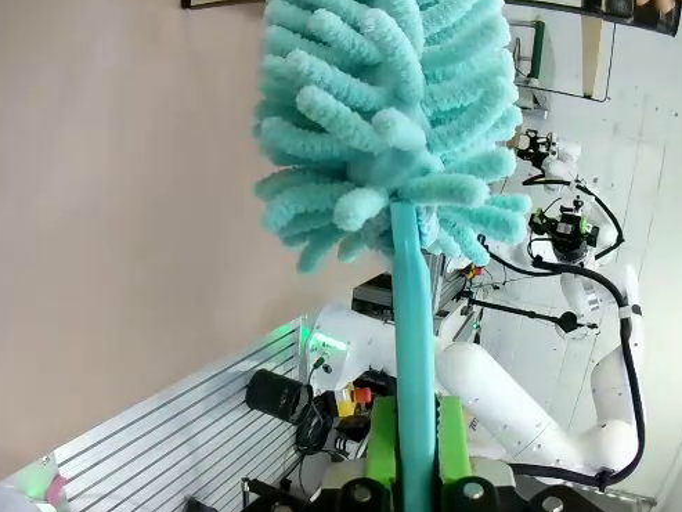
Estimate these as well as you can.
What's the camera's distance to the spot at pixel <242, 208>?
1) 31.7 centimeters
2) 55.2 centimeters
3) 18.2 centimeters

2) 55.2 centimeters

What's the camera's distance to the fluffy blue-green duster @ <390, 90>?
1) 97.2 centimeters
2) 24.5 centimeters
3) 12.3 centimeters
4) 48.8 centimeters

3) 12.3 centimeters

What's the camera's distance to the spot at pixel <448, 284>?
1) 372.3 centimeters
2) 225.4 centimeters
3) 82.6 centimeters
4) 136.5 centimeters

2) 225.4 centimeters

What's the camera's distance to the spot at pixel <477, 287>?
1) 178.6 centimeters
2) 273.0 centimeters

2) 273.0 centimeters

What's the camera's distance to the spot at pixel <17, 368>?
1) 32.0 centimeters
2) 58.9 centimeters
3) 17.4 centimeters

1) 32.0 centimeters

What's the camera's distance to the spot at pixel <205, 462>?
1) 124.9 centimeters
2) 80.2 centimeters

2) 80.2 centimeters

